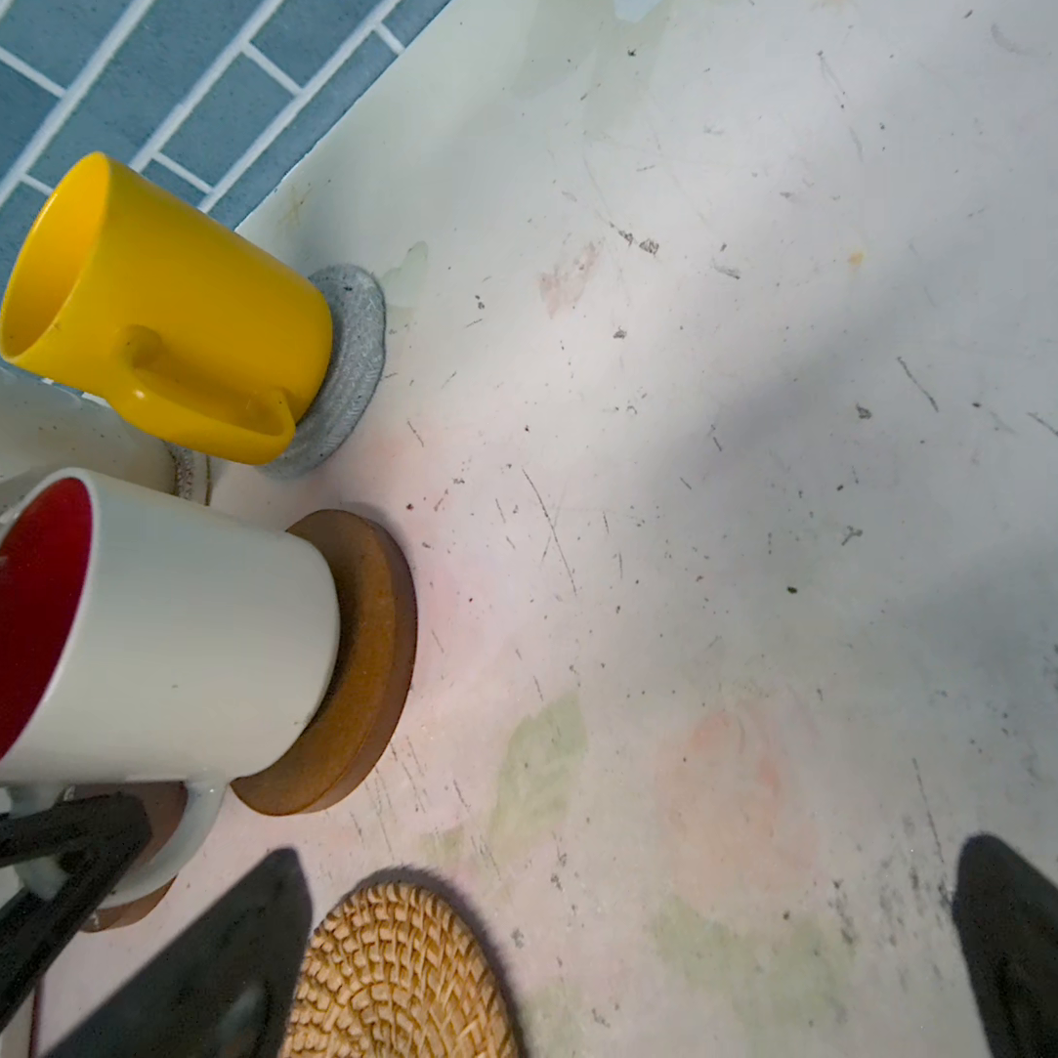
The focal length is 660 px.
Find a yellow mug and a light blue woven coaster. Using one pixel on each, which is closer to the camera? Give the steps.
Yellow mug: at (167, 311), depth ≈ 24.3 cm
Light blue woven coaster: at (358, 363), depth ≈ 30.2 cm
Compare the depths: 24.3 < 30.2
Closer: yellow mug
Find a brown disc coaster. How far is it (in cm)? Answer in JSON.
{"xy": [371, 656], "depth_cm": 23.9}
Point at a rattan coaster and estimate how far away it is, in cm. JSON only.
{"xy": [393, 971], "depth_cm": 20.6}
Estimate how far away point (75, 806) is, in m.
0.178
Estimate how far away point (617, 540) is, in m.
0.212
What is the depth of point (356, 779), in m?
0.238
